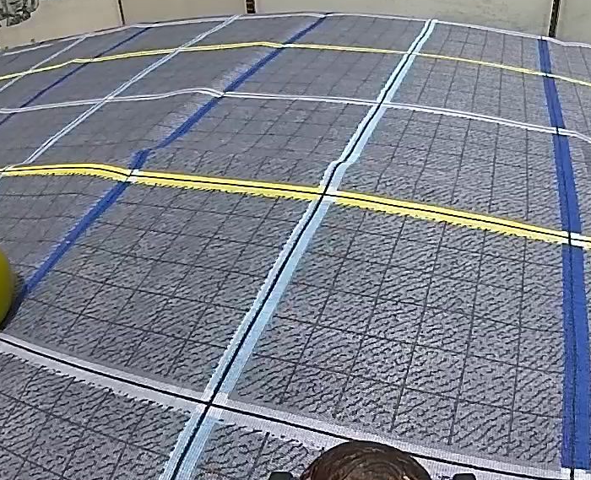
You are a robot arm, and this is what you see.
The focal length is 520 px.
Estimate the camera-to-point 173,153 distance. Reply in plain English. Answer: From the viewpoint of this photo, point 173,153 is 27.1 cm away.
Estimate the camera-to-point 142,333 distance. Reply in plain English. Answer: From the viewpoint of this photo, point 142,333 is 17.0 cm away.
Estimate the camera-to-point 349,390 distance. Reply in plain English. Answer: From the viewpoint of this photo, point 349,390 is 14.2 cm away.
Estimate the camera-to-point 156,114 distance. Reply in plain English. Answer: From the viewpoint of this photo, point 156,114 is 32.2 cm away.
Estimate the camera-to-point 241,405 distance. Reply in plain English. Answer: From the viewpoint of this photo, point 241,405 is 14.3 cm away.
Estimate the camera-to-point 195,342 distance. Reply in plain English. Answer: From the viewpoint of this photo, point 195,342 is 16.4 cm away.
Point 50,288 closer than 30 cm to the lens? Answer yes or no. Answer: yes
